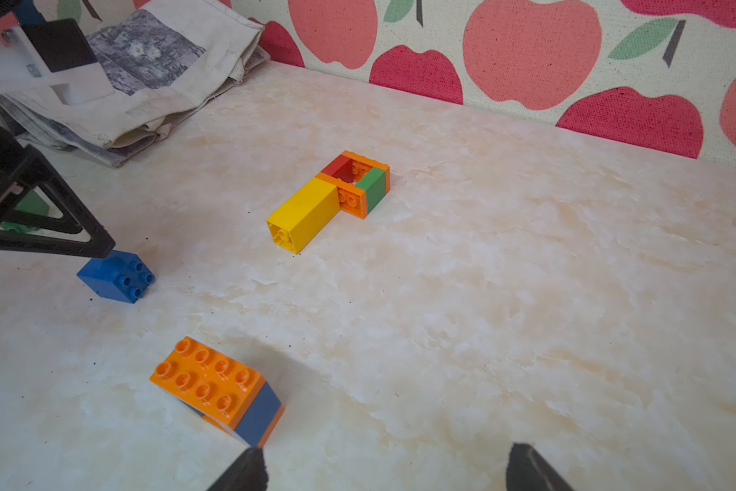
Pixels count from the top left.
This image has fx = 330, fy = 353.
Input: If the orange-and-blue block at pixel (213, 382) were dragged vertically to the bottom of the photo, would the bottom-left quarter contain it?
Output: yes
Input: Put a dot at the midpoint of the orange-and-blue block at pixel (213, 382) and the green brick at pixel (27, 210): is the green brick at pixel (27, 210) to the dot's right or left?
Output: left
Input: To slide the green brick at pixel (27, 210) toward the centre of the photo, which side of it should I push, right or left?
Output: left
